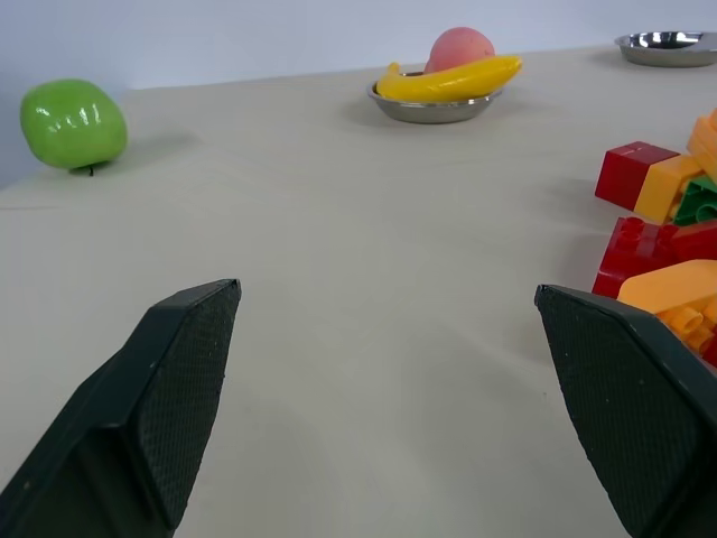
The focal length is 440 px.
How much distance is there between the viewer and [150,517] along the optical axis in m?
0.064

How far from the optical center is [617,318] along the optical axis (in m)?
0.074

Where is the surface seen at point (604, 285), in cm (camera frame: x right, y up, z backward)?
(10.9, -0.7, -19.5)

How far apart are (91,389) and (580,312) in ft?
0.271

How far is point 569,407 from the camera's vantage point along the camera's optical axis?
3.46 inches

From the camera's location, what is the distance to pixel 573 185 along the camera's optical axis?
308 mm

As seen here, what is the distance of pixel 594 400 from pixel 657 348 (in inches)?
0.65

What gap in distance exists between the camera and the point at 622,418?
2.77 inches

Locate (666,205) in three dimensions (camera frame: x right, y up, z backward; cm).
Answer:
(18.1, 3.8, -25.6)

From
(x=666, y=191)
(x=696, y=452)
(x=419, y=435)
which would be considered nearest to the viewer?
(x=696, y=452)

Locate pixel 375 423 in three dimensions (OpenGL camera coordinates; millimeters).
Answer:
(6, -52, -150)

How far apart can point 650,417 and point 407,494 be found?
3.18 inches

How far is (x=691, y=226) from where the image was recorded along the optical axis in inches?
7.63

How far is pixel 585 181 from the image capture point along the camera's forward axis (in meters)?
0.311

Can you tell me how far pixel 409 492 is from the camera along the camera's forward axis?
0.127m

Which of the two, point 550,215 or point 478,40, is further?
point 478,40

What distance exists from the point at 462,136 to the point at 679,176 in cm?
19.7

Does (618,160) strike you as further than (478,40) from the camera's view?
No

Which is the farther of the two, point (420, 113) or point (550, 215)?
point (420, 113)

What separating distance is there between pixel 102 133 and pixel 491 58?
1.164 feet

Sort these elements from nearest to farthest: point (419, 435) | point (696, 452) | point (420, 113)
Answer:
1. point (696, 452)
2. point (419, 435)
3. point (420, 113)

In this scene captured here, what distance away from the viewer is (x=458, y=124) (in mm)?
431
